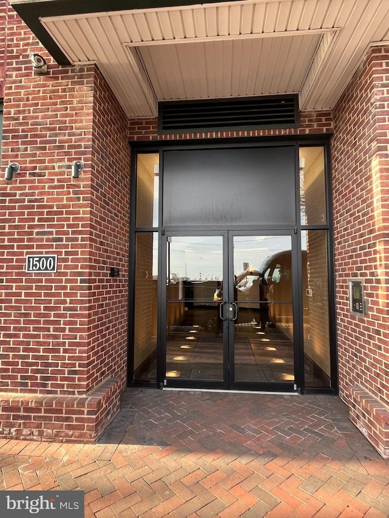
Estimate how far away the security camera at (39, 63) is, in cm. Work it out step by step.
Edges: (35, 53), (42, 74)
True size ≈ 24.2 cm
Apparent size = √((42 − 35)² + (74 − 53)²) = 22 px
Focal length ≈ 270 px
Depth = focal length × true size / apparent size = 270 × 24.2 / 22 = 297.0 cm
